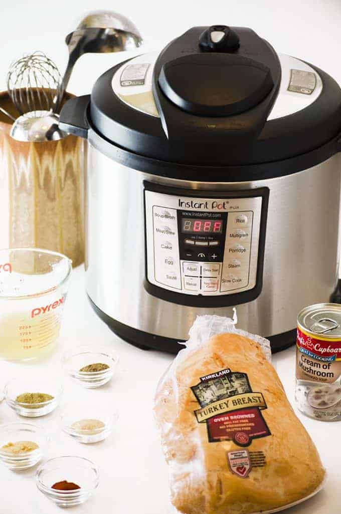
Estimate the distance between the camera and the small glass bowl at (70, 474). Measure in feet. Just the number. 4.0
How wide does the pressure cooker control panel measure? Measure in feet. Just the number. 0.4
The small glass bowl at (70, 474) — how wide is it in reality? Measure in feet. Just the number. 0.2
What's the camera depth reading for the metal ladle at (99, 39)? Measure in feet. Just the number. 5.1
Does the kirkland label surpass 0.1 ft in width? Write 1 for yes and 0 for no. 1
